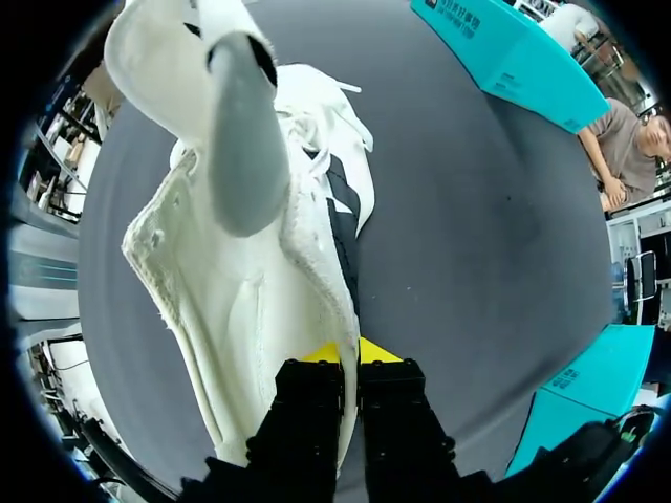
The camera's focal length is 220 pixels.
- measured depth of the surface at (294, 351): 133 millimetres.
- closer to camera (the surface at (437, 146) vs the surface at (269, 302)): The surface at (269, 302).
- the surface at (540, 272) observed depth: 176 millimetres.
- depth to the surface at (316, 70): 175 millimetres.
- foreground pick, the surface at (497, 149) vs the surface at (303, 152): The surface at (303, 152).
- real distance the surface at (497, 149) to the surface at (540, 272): 146 millimetres.
